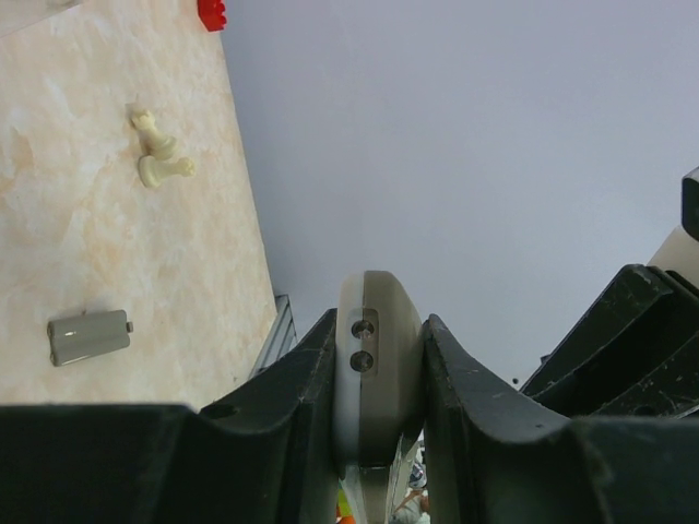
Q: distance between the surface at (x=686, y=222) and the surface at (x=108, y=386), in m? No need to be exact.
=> 0.32 metres
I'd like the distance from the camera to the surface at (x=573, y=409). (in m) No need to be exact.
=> 0.21 metres
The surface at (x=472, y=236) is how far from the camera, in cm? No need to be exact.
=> 74 centimetres
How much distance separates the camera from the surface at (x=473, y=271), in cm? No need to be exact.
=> 76 centimetres
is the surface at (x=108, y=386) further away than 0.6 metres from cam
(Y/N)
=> N
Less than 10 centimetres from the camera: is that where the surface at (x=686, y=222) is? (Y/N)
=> N
